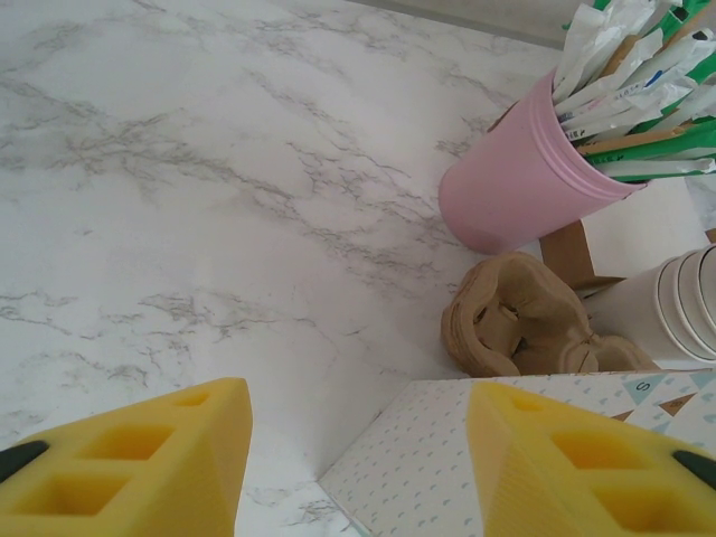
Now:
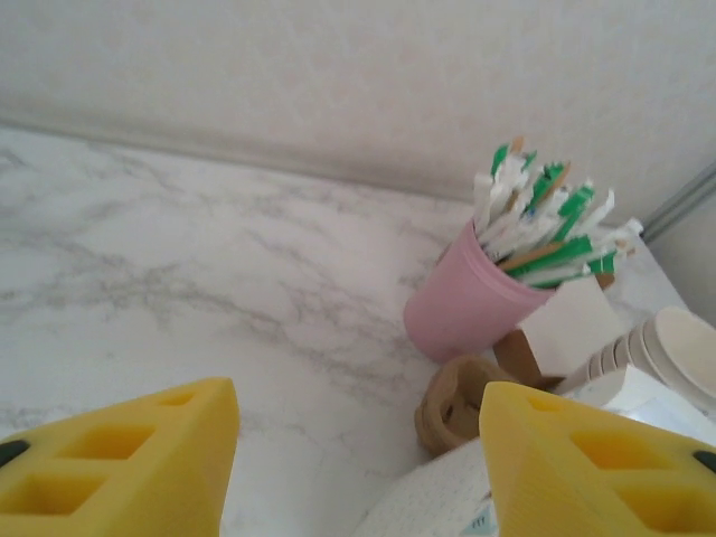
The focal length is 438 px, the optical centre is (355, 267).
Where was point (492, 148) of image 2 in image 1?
out of view
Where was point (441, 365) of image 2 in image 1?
[478, 257]
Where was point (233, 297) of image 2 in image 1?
[232, 161]
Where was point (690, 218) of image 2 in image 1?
out of view
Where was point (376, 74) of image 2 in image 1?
out of view
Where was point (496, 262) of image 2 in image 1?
[575, 141]
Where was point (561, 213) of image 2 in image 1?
[694, 76]
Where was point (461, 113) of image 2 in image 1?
out of view
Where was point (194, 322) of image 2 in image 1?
[185, 193]
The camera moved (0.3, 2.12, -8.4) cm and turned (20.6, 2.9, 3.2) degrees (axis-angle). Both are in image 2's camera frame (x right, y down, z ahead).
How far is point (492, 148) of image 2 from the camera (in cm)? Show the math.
Match in image 1: out of view, so can't triangulate
Estimated depth ≈ 65.6 cm
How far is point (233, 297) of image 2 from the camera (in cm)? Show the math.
Match in image 1: (232, 161)
Lens distortion: small
With the camera's turn undone = (232, 161) rotated by (-20.6, -2.9, -3.2) degrees = (209, 328)
Shift in y = 328 - 297 = 31 px
Pixels from centre = 328 - 267 = 61 px
Depth = (focal length × move down - pixels from centre × move ahead) / shift = (438 × 2.12 - 61 × (-8.4)) / 31 = (928.56 - (-512.4)) / 31 = 1440.96 / 31 = 46.5 cm
